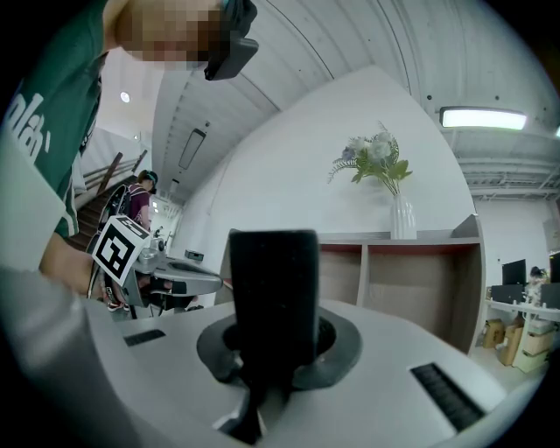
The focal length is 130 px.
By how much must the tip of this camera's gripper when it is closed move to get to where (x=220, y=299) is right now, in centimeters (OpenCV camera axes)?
(-32.1, 34.5, 50.3)

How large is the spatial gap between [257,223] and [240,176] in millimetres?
731

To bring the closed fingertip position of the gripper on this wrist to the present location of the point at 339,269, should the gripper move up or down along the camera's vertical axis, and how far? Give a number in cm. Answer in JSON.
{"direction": "down", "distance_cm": 9.5}

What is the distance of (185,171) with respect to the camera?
283.8 centimetres

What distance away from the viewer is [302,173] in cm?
67.8

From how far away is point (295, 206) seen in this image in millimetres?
636

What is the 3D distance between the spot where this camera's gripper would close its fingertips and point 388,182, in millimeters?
379

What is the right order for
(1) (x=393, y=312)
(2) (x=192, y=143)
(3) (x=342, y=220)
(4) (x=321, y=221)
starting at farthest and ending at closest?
(2) (x=192, y=143) → (4) (x=321, y=221) → (3) (x=342, y=220) → (1) (x=393, y=312)

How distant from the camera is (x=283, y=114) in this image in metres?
1.21

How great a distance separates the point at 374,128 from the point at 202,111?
2226 millimetres

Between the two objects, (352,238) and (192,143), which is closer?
(352,238)

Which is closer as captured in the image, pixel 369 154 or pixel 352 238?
pixel 369 154

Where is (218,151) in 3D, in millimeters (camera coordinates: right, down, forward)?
(-1215, -1392, 2202)

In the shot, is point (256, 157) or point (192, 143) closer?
point (256, 157)

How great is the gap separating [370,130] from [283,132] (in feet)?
2.50

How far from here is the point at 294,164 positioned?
2.447 ft

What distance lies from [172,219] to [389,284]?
5.29m

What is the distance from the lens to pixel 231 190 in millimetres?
1284

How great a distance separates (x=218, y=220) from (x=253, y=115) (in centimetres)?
151.1

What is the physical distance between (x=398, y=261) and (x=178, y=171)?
4243mm

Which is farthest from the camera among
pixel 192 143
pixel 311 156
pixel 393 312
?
pixel 192 143

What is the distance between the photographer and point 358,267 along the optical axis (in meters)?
0.36

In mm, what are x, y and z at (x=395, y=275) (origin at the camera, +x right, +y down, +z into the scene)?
(311, 139, 286)

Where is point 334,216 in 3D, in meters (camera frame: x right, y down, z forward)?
(0.201, -0.031, 0.483)

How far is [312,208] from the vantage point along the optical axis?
56.3cm

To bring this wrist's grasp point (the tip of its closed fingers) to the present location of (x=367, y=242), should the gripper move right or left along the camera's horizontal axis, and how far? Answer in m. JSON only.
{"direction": "right", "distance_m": 0.195}

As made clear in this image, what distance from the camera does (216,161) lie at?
8.053ft
